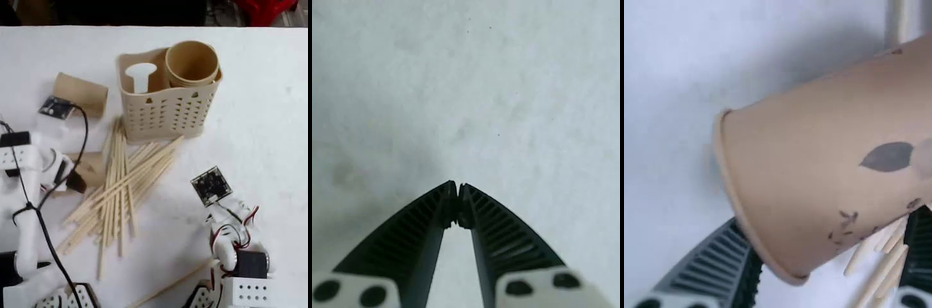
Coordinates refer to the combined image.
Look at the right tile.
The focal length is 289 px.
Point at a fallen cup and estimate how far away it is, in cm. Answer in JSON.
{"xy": [843, 160], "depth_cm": 8.9}
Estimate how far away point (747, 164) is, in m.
0.091
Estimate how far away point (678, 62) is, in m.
0.147
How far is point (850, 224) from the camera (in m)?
0.095
